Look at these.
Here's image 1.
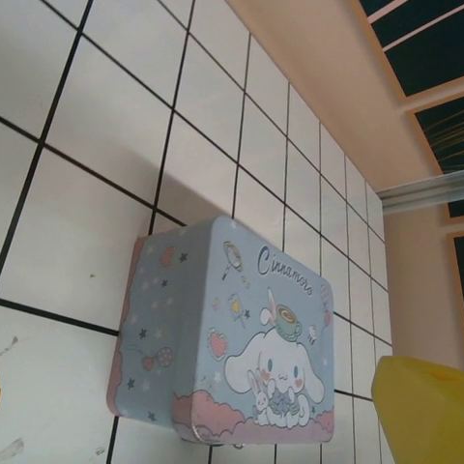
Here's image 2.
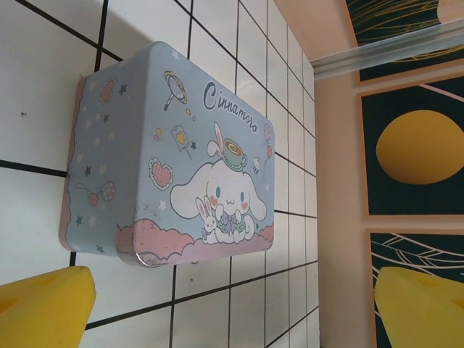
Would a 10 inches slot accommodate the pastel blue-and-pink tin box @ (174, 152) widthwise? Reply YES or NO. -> YES
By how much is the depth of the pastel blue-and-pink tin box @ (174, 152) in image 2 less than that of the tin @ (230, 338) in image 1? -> 2.1 inches
